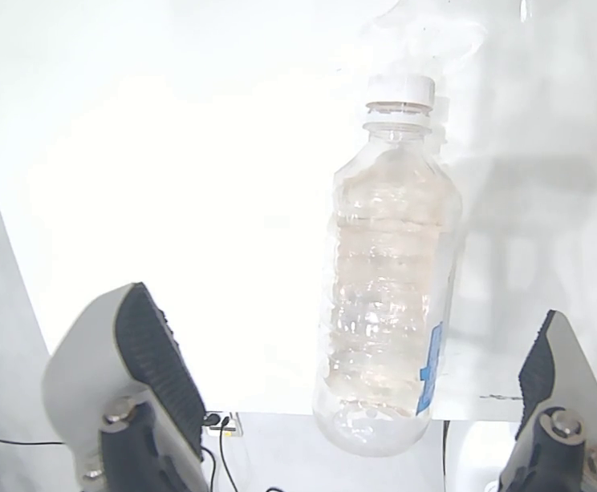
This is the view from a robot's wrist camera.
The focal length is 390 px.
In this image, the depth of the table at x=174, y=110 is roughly 25.2 cm.
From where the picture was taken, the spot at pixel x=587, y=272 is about 18.4 cm away.
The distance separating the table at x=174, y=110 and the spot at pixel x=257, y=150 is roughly 5.8 cm.
